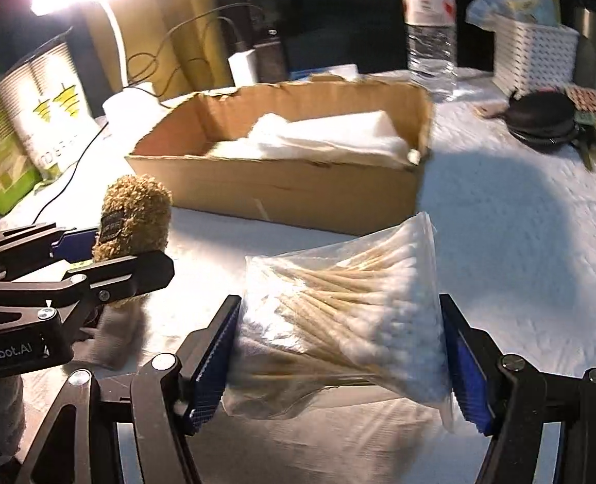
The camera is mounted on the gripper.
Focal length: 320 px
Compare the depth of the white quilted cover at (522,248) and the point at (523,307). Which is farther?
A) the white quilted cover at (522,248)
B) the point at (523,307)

A)

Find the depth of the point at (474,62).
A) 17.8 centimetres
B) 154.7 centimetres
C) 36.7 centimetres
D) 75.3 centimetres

D)

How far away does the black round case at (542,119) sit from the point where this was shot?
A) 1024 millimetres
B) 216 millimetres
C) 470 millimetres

B)

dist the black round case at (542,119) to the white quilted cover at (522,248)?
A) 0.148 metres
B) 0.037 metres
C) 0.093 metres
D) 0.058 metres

A)

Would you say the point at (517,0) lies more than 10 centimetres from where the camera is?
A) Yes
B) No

A)

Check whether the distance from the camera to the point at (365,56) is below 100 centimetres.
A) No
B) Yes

B)

